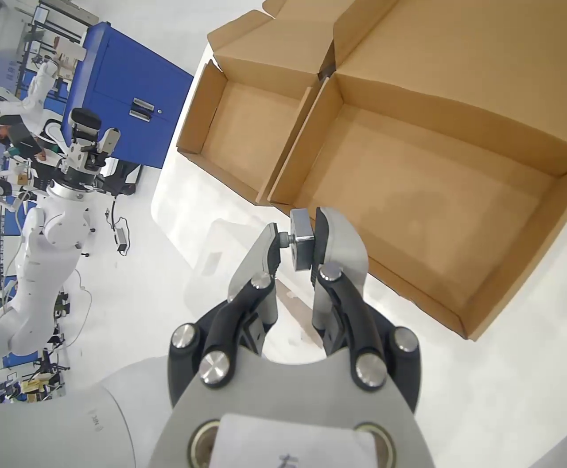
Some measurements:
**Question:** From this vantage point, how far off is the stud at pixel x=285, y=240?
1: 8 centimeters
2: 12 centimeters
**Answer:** 2: 12 centimeters

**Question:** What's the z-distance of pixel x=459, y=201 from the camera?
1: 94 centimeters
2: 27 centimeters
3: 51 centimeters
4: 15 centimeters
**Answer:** 2: 27 centimeters

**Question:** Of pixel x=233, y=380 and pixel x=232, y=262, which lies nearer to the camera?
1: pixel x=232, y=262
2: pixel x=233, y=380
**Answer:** 2: pixel x=233, y=380

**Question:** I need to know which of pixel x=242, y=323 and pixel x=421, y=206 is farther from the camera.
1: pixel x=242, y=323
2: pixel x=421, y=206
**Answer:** 2: pixel x=421, y=206

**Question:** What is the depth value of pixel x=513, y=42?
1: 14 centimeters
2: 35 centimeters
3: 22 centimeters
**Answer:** 3: 22 centimeters

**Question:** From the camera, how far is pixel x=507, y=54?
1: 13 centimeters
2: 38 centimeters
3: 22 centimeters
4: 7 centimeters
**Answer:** 3: 22 centimeters

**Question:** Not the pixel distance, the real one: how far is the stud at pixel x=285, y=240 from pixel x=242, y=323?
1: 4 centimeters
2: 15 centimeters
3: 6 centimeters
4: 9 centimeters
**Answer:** 3: 6 centimeters

